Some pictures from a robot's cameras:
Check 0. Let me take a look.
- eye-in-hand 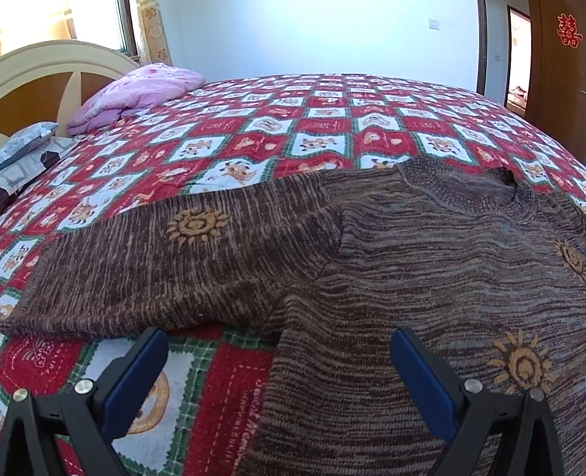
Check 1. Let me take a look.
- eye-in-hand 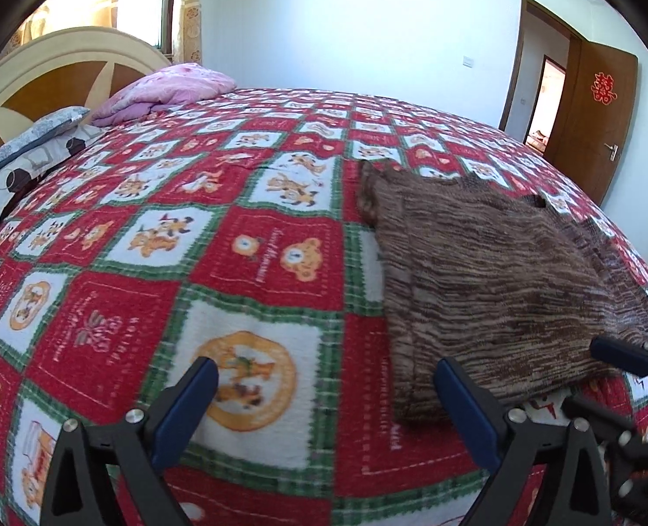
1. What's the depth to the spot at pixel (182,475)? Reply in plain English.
The camera is 7.1 cm from the spot at pixel (182,475).
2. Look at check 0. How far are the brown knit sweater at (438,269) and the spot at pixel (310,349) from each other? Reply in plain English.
Estimated: 10.6 cm.
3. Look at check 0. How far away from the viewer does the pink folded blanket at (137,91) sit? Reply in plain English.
About 80.2 cm.
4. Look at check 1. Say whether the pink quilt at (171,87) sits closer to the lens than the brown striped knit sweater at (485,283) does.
No
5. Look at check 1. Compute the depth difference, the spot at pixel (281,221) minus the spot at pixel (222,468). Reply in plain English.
The spot at pixel (281,221) sits 13.1 cm further back.
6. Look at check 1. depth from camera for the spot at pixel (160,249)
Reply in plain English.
16.6 cm or so.
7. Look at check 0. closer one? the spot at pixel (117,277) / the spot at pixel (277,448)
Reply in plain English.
The spot at pixel (277,448) is in front.
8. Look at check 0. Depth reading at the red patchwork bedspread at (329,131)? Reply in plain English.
40.8 cm, roughly.
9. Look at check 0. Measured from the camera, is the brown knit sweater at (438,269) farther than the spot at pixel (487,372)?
Yes
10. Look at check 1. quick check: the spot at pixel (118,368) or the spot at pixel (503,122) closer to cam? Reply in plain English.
Closer: the spot at pixel (118,368)
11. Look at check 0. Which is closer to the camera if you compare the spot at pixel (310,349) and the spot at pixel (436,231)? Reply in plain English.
The spot at pixel (310,349) is closer.
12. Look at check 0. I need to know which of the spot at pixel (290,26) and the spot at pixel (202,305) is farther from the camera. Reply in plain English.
The spot at pixel (290,26) is the farther one.
